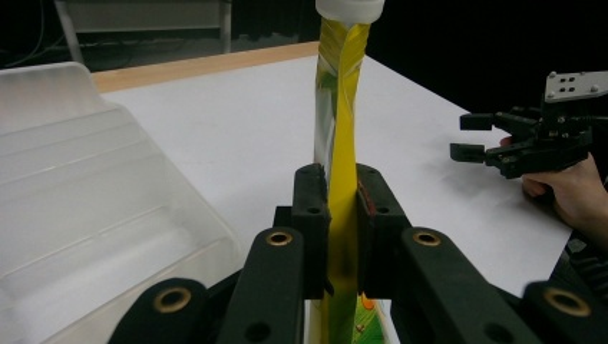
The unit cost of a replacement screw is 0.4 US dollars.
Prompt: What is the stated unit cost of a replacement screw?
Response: The stated unit cost of a replacement screw is 0.4 US dollars.

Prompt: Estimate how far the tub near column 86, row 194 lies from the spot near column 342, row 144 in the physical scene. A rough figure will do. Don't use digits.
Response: twenty-three centimetres

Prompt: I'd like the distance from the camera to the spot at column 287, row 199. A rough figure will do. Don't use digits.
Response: thirty-two centimetres

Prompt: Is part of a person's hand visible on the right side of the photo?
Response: Yes, part of a person's hand is visible on the right side.

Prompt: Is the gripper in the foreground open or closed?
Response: Closed around an object

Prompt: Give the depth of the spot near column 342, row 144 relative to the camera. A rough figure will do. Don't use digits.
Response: nine centimetres

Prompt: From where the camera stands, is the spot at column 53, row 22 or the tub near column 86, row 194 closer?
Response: the tub near column 86, row 194

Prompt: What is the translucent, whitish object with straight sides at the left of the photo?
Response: A plastic bin

